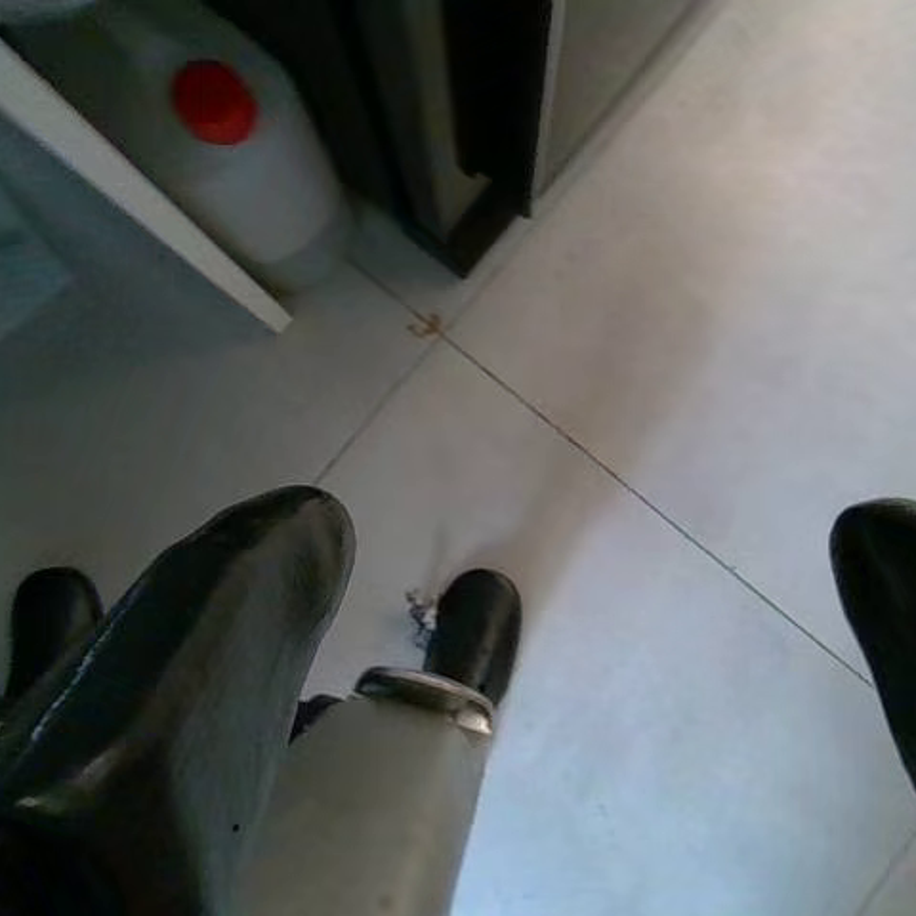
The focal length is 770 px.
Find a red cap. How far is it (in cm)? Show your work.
Location: (226, 132)
Edge pixels: (187, 126), (241, 78)
Size in the image = √((241 - 187)² + (126 - 78)²) = 72 px
True size ≈ 4.2 cm
Distance = focal length × true size / size in the image = 770 × 4.2 / 72 = 44.9 cm
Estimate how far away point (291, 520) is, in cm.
8.6
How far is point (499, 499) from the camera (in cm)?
65.7
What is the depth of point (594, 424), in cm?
66.3
